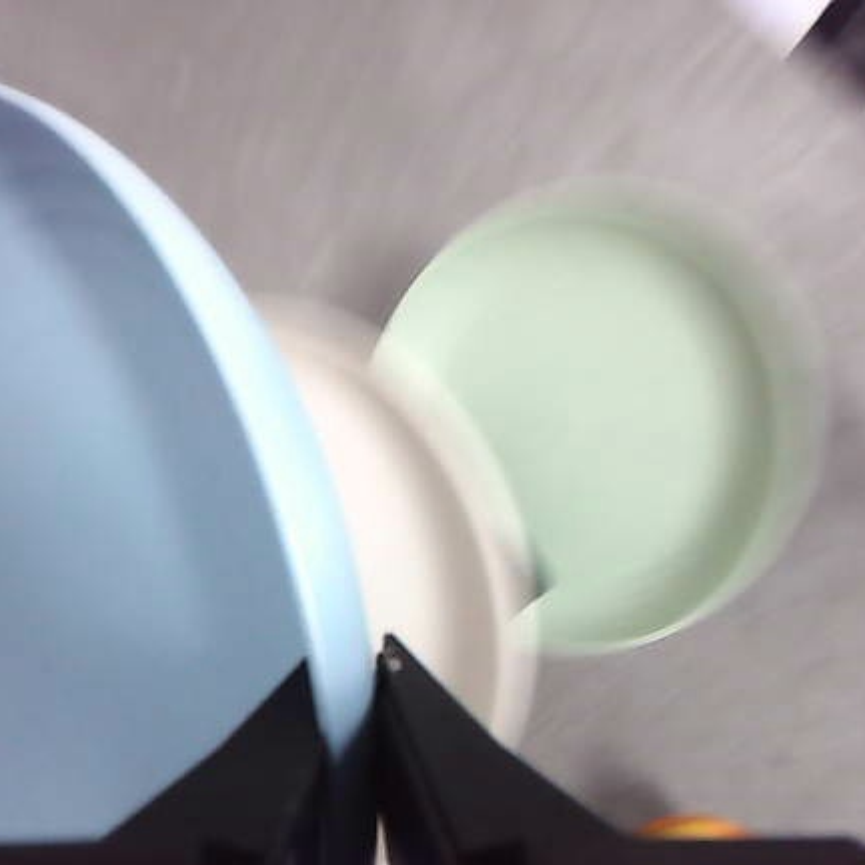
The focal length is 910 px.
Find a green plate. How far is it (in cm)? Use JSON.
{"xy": [627, 359], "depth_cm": 40.0}
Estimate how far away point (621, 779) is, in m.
0.45
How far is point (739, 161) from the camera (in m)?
0.72
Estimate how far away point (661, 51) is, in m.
0.76
